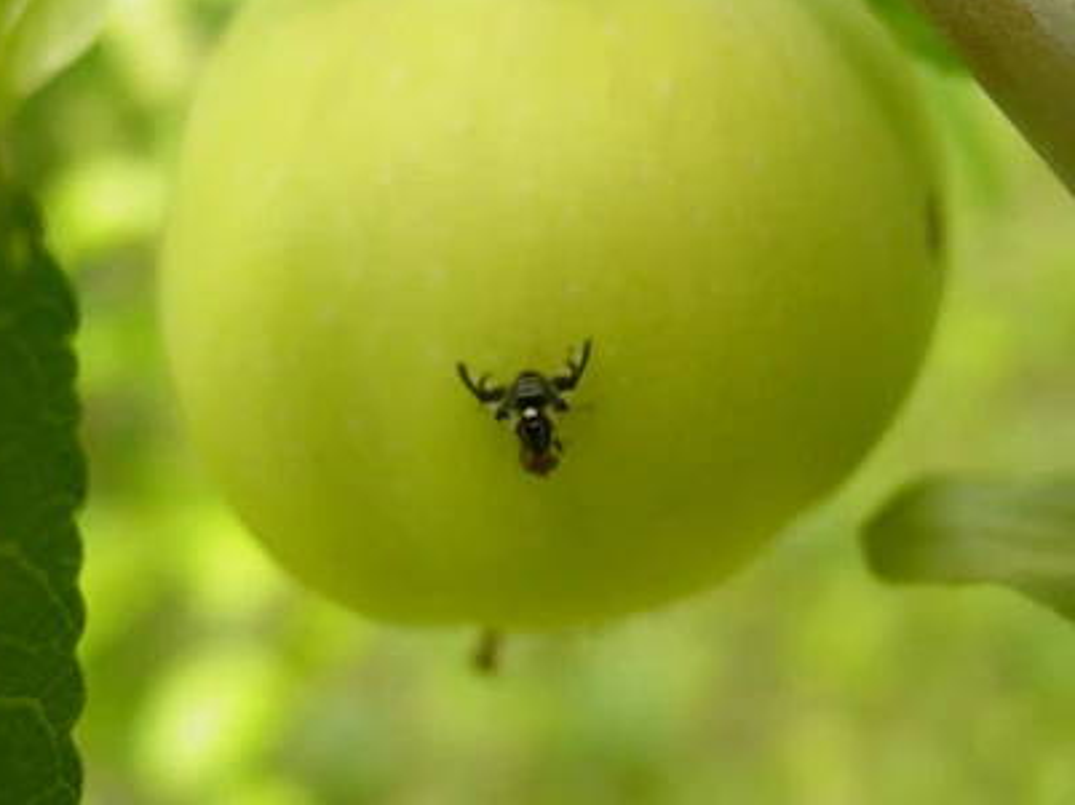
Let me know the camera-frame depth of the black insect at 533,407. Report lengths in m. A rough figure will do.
0.18 m
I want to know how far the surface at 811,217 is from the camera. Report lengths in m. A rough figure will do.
0.19 m
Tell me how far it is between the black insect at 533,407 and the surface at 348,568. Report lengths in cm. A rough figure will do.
2 cm
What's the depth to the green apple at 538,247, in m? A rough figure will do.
0.18 m
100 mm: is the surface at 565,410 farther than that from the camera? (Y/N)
Y
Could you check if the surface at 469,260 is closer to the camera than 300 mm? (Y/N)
Y
